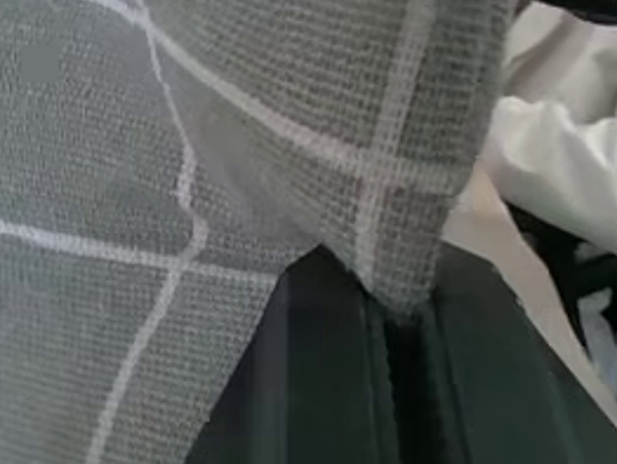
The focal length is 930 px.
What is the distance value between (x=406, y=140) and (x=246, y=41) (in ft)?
0.068

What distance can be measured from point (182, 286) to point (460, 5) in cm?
5.2

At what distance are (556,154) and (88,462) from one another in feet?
2.428

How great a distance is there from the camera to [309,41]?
0.261 ft

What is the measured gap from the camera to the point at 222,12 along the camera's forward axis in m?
0.089

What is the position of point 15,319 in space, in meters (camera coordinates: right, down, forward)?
(-0.041, 0.012, 0.128)

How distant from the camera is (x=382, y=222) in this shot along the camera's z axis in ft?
0.254

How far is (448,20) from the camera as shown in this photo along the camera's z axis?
2.83 inches

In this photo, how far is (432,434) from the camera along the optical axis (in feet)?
0.223

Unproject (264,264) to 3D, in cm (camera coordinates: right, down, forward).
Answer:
(-0.5, 0.3, 9.9)

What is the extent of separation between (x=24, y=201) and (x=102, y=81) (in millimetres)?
23

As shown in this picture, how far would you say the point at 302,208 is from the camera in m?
0.085

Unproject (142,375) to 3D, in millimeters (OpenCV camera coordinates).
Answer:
(-20, 17, 112)

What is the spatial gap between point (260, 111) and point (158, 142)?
0.029m

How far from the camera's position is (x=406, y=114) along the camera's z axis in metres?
0.075

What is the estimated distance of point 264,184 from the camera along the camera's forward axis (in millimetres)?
91

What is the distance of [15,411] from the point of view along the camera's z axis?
12.6cm
